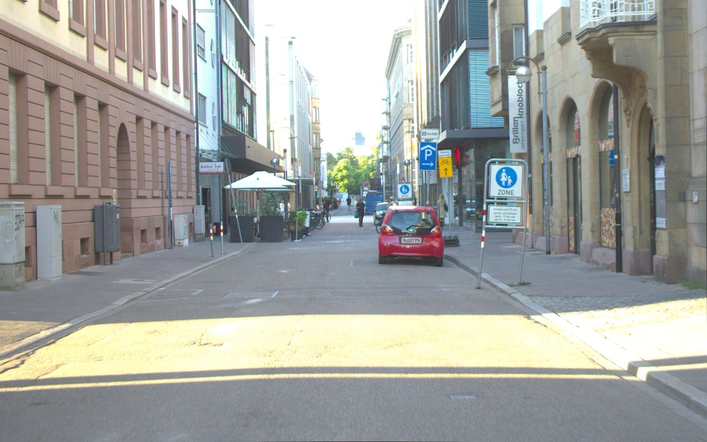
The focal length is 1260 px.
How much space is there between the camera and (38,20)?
24915mm

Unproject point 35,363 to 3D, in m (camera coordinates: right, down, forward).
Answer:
(-3.33, 1.54, 13.31)

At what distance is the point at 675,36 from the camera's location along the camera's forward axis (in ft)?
65.8

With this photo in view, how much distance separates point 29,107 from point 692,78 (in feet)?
41.3

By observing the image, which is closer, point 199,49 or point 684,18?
point 684,18

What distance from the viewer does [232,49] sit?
59.4 m

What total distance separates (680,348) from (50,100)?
16.3 metres

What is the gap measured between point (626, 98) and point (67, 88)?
11973 mm

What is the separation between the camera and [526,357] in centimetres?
1282

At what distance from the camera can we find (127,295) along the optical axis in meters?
21.8

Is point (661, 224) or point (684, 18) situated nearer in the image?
point (684, 18)

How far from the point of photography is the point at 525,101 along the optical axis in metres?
35.4

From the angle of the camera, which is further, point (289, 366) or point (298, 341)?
point (298, 341)

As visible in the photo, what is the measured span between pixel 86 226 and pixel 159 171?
35.2 feet

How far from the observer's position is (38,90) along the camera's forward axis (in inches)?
972

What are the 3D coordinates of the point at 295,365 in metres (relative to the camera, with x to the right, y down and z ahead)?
(-0.54, 1.42, 12.11)

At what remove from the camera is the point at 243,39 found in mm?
64353

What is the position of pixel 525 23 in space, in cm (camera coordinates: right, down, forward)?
(494, -543, 3577)

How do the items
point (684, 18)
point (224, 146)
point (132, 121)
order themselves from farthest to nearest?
point (224, 146) → point (132, 121) → point (684, 18)

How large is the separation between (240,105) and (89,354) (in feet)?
159

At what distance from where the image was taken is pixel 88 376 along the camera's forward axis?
1199 centimetres

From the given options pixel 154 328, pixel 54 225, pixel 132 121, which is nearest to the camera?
pixel 154 328

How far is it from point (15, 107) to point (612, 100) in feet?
39.0
